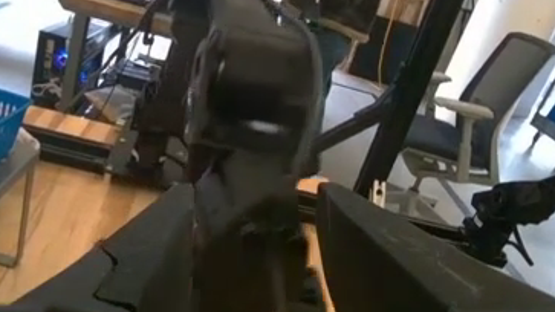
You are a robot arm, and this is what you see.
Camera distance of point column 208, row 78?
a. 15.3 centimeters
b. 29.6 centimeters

b

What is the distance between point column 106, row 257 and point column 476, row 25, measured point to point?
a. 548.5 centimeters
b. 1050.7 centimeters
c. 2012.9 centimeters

a

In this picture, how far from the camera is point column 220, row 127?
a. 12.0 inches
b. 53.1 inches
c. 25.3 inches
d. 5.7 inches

a

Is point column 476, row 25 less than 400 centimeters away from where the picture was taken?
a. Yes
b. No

b

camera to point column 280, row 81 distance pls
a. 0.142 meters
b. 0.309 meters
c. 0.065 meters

b

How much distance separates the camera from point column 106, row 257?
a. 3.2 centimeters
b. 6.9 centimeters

b

